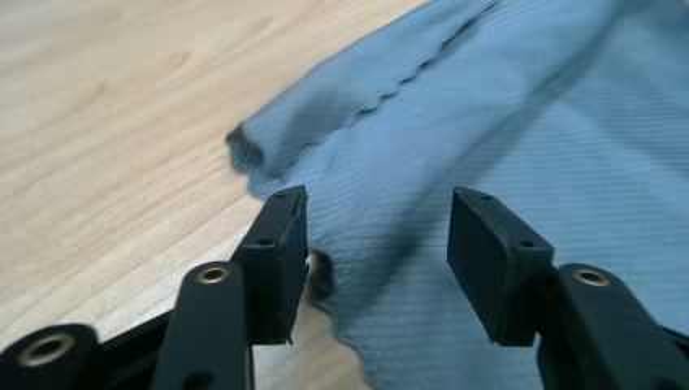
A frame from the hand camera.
Along the camera's viewing axis, pixel (480, 171) is 0.121 meters out.
The distance between the lens and pixel (462, 156) is 0.126 meters.
The actual distance between pixel (580, 82) and pixel (343, 244) is close to 0.137 meters.
Between pixel (122, 114) and pixel (462, 156), the distance is 0.150 meters.
Comparing pixel (343, 244) and pixel (478, 95), the more distant object is pixel (478, 95).
Pixel (496, 99) has a depth from the camera of 0.146 meters.
The camera is separated from pixel (580, 82) by 0.157 meters.
Pixel (480, 171) and pixel (478, 95) are 0.045 meters apart.
